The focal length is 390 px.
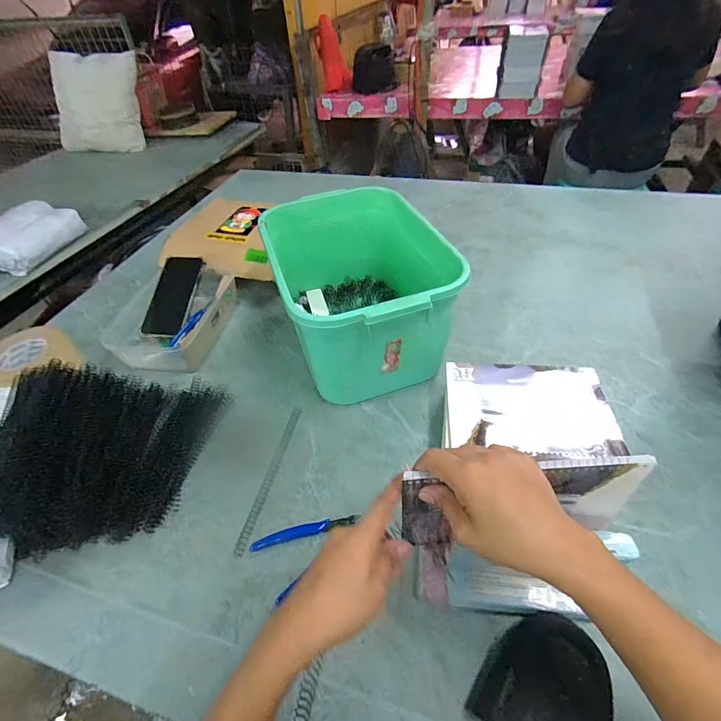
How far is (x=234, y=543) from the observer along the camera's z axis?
45.5 cm

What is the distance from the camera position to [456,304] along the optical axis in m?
0.772

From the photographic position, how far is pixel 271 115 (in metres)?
2.469

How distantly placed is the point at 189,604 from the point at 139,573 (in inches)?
2.95

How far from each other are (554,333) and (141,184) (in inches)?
94.25

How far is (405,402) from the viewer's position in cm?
58.8

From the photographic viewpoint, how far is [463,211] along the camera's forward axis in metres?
1.030

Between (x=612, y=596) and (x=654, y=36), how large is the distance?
6.251ft

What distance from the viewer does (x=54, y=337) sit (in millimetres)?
679

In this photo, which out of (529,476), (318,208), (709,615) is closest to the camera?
(529,476)

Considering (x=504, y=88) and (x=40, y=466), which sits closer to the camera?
(x=40, y=466)

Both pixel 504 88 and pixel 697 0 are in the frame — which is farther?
pixel 504 88

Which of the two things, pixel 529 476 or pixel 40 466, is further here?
pixel 40 466

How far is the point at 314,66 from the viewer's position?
2.113 m

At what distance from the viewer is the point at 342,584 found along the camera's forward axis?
269mm

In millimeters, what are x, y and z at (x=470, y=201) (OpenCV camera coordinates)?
(300, -436, 1068)

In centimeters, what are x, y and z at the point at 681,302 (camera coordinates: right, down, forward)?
(57.3, -10.3, 69.5)

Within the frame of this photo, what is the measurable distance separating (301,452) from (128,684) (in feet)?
0.928

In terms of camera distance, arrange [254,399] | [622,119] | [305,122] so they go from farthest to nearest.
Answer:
[305,122] → [622,119] → [254,399]

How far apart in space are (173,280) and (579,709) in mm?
826

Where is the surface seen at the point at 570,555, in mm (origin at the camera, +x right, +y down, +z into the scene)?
(128, 119, 238)

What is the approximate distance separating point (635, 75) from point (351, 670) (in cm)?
198.6

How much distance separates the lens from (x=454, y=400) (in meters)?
0.514
